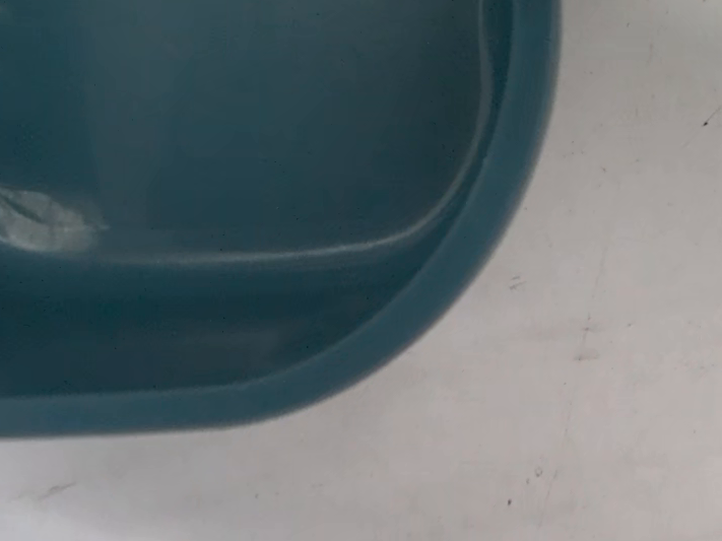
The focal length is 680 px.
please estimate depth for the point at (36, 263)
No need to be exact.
18 centimetres
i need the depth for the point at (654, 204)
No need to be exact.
16 centimetres
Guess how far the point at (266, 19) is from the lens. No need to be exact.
16 centimetres
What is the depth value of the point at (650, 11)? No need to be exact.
16 centimetres
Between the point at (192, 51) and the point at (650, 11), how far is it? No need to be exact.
11 centimetres
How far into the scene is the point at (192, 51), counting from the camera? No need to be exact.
17 centimetres
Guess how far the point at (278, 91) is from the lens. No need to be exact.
16 centimetres
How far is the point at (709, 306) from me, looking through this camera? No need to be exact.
16 centimetres
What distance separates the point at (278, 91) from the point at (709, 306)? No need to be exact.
12 centimetres
